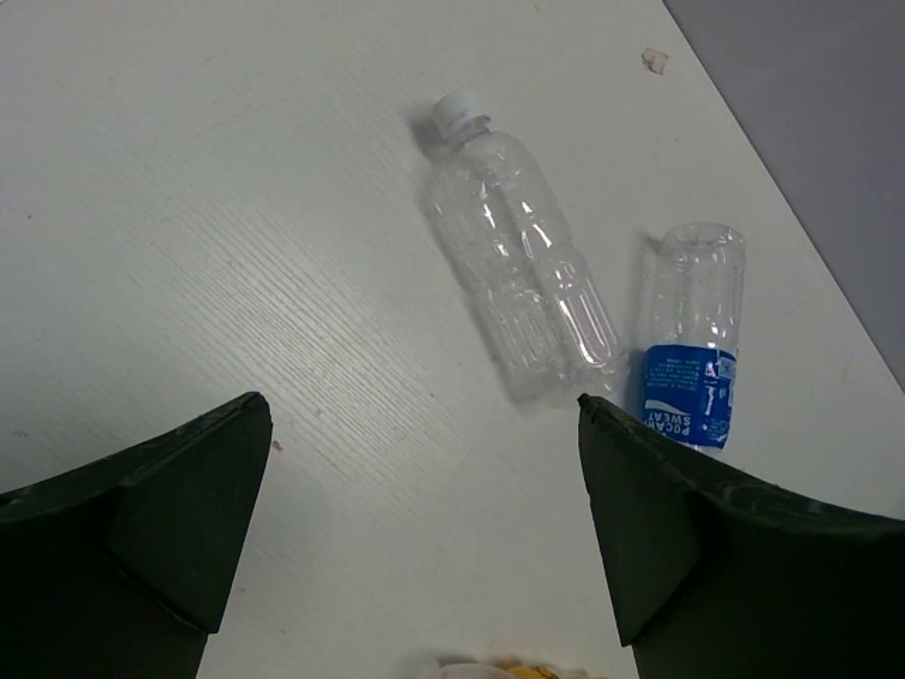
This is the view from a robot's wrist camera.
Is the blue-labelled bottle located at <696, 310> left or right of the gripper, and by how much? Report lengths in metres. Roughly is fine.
right: 0.19 metres
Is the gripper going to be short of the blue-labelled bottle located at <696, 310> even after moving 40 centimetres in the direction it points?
no
